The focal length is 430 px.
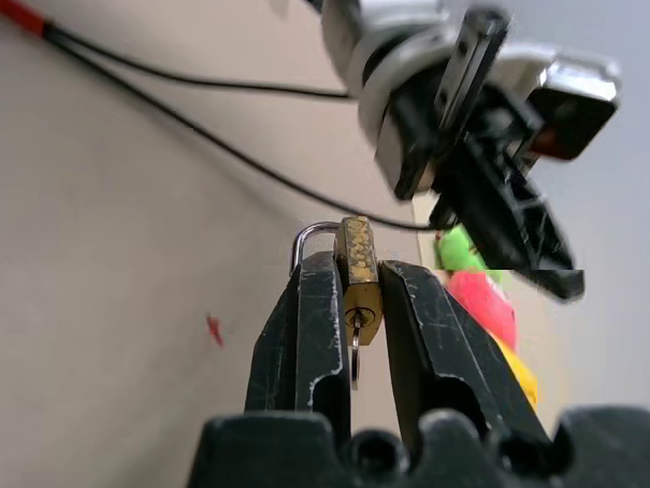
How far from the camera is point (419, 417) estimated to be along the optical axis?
0.219 ft

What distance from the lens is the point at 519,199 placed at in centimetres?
15.9

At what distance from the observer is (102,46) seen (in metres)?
0.25

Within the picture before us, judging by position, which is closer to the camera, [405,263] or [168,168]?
[405,263]

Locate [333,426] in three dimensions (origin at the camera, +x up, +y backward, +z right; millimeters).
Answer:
(-28, -64, 1)

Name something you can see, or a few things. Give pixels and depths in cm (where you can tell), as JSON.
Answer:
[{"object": "slim metal key", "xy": [355, 350]}, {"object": "brass padlock", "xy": [359, 272], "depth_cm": 9.9}]

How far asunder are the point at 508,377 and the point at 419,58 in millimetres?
154

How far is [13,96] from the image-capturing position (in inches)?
7.53

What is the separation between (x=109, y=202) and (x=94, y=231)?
0.02 meters

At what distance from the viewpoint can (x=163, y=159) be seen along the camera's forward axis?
242 millimetres

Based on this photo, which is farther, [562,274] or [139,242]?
[139,242]

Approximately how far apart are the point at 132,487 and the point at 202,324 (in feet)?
0.25

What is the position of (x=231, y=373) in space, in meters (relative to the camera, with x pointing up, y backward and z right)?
(-0.063, -0.207, -0.045)

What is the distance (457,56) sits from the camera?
0.15m

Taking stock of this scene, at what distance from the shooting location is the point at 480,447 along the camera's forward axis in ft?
0.18

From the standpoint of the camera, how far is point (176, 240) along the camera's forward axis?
22.1cm

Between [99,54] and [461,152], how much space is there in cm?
20.3

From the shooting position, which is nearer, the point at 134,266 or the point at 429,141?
the point at 429,141
